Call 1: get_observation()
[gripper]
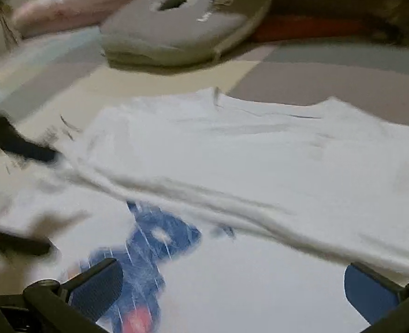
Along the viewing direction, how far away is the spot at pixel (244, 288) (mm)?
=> 221 mm
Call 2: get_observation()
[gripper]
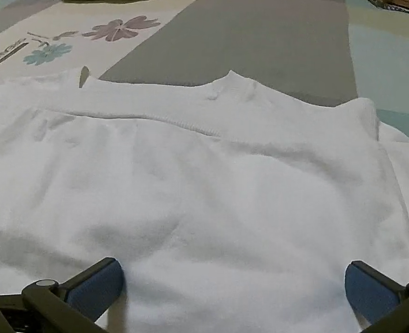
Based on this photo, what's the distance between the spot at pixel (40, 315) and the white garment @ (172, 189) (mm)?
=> 109 mm
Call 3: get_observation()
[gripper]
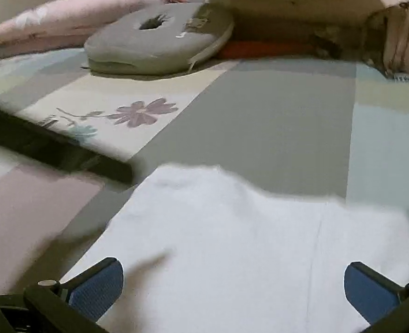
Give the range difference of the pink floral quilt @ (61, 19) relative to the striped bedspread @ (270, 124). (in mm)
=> 612 mm
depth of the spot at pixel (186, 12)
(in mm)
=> 770 mm
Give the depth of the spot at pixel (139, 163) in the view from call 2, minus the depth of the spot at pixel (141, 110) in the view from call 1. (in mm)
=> -256 mm
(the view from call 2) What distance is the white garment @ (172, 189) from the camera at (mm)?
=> 177 mm
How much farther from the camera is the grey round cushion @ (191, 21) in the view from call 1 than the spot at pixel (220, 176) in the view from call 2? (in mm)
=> 365 mm
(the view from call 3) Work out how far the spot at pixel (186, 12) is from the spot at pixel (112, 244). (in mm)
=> 669 mm
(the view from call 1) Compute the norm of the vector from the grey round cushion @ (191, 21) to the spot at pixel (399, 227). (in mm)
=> 468 mm
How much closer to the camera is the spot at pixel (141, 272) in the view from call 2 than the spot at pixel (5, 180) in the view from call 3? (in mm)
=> 257 mm
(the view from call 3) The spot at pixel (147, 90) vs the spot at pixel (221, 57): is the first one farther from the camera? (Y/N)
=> N
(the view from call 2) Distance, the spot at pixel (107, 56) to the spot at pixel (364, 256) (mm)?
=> 340 mm
